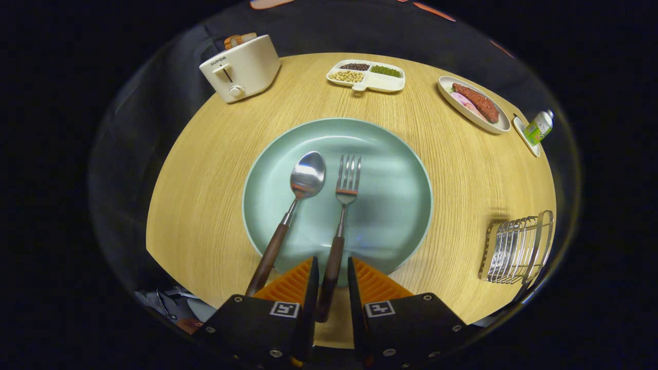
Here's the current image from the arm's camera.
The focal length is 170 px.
how far is the spot at (291,278) from the spot at (459,261) in real life
Answer in centimetres. Return JSON.
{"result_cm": 19.6}

So which is further, the table at (205,180) or the spot at (228,256)? Return JSON.
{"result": "table at (205,180)"}

Range to the divided dish at (366,76) in centimetres? Return JSON.
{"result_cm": 25.2}

The fork at (343,210) — depth in centimetres? Return JSON.
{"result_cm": 17.7}

What is the Euclidean distance between the divided dish at (366,76) and the fork at (343,210) in centimetres? Return JSON.
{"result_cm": 29.8}

Next: the spoon at (293,205) or the spot at (316,138), which is closer to the camera? Return JSON.
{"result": "spoon at (293,205)"}

Camera-to-plate at (390,205) range in centimetres? Return JSON.
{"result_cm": 17.7}

Camera-to-spot at (225,239) range in centimetres? Return JSON.
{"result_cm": 19.2}

